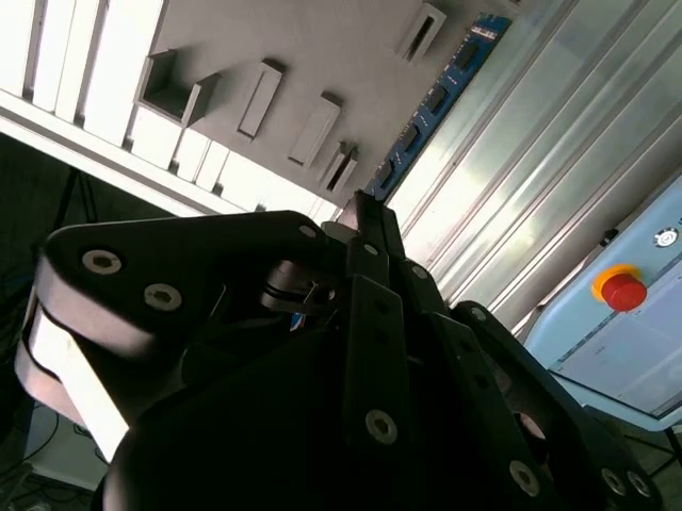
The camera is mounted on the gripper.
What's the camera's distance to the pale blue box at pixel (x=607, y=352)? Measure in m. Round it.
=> Roughly 0.38 metres.
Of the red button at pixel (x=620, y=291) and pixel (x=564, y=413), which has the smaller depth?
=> The nearer one is pixel (x=564, y=413).
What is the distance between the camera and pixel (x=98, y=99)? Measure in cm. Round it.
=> Its depth is about 32 centimetres.
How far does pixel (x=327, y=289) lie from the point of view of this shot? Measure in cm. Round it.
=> That's 11 centimetres.
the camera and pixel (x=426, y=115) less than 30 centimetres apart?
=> Yep.
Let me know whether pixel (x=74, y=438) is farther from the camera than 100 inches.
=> Nope.
